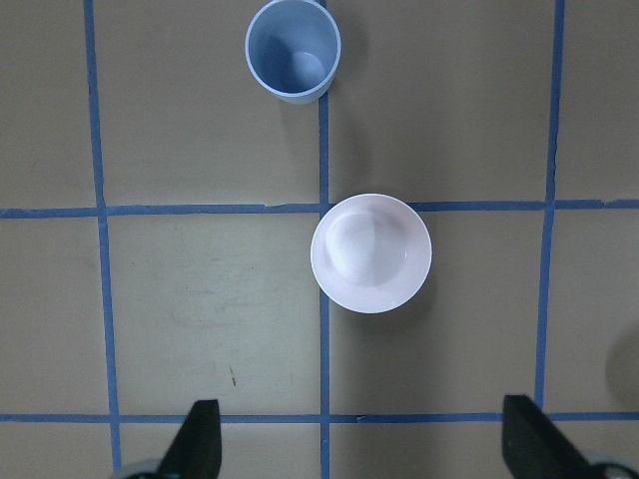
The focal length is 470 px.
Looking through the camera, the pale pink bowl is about 49.3 centimeters away.
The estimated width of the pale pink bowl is 12.0 centimeters.
